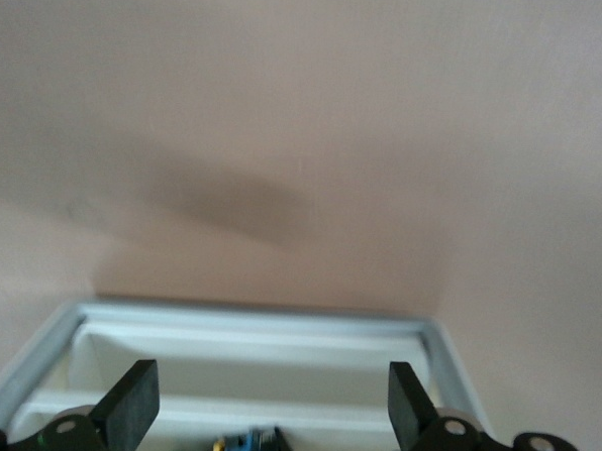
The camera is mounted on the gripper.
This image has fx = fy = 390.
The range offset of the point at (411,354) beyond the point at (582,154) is 0.052 meters.
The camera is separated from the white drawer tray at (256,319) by 0.285 meters.
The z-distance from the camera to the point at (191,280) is 0.290 meters.
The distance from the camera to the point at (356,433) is 0.224 meters.
